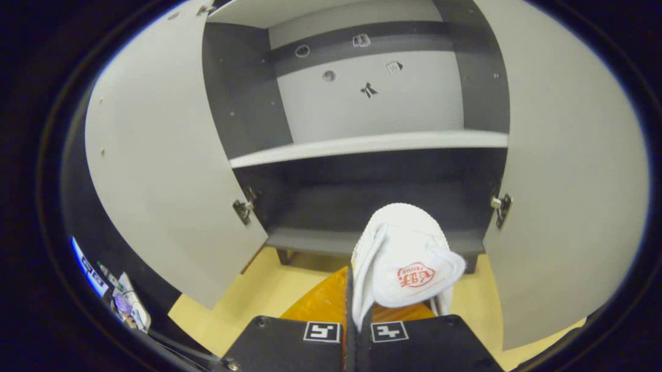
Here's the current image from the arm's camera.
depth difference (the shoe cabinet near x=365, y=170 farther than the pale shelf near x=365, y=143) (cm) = 33.1
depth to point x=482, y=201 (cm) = 27.7
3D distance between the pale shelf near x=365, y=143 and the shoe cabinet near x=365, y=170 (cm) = 33.6
